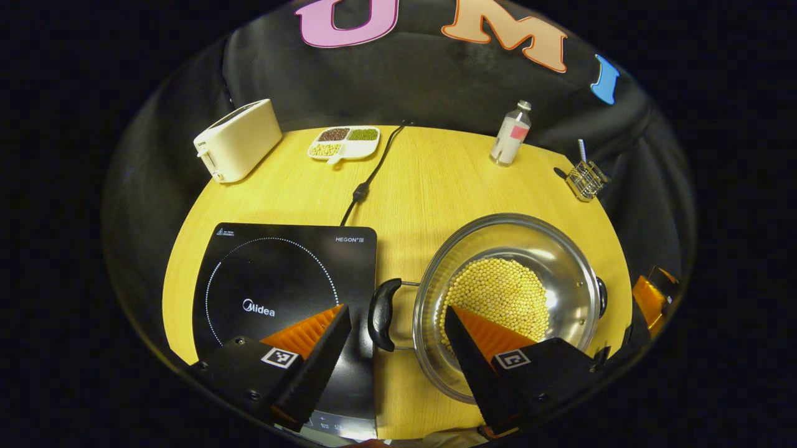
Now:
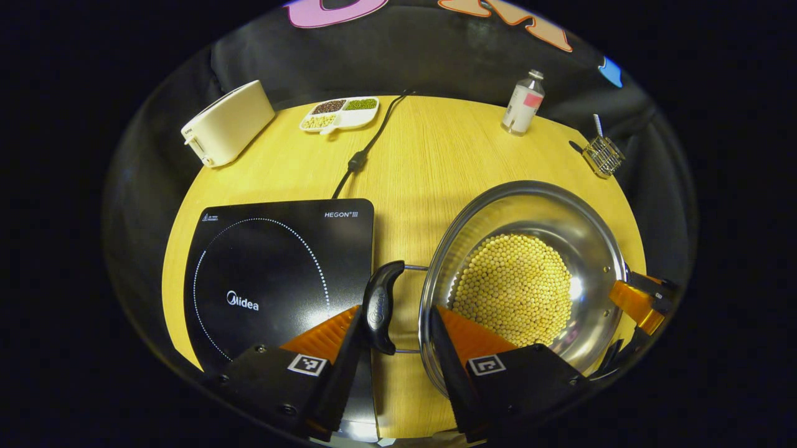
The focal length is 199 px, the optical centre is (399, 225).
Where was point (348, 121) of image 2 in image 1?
[352, 152]
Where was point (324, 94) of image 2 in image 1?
[329, 119]
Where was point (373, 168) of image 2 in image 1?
[374, 198]
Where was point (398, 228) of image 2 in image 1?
[396, 253]
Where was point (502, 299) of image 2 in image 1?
[483, 312]
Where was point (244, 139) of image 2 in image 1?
[254, 158]
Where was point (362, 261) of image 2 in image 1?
[367, 278]
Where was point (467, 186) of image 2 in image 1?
[455, 217]
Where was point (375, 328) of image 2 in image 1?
[378, 329]
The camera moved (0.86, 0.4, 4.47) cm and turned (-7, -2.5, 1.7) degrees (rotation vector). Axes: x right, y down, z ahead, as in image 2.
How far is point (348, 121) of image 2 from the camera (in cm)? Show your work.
In image 1: (352, 152)
Lens distortion: too large to triangulate
Depth by eye ≈ 32.4 cm
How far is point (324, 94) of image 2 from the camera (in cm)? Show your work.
In image 1: (329, 119)
Lens distortion: too large to triangulate
Depth by eye ≈ 41.1 cm
